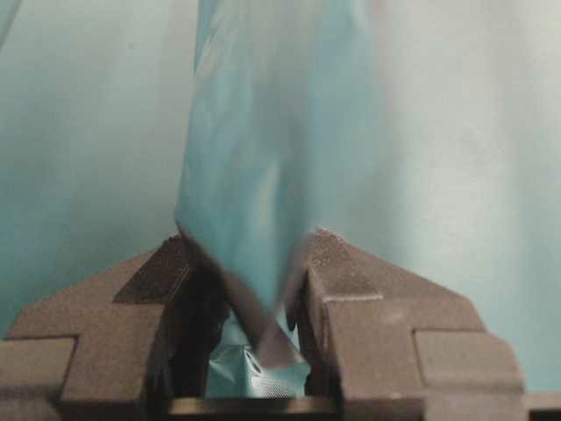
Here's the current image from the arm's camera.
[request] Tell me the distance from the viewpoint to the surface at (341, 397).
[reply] I'd estimate 78mm.
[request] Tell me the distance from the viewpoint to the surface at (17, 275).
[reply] I'd estimate 160mm.
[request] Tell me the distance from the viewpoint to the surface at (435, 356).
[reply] I'd estimate 81mm.
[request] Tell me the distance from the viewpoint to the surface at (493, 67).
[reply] I'd estimate 209mm.
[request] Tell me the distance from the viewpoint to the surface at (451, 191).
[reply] I'd estimate 182mm.
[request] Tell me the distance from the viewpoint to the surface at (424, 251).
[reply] I'd estimate 171mm.
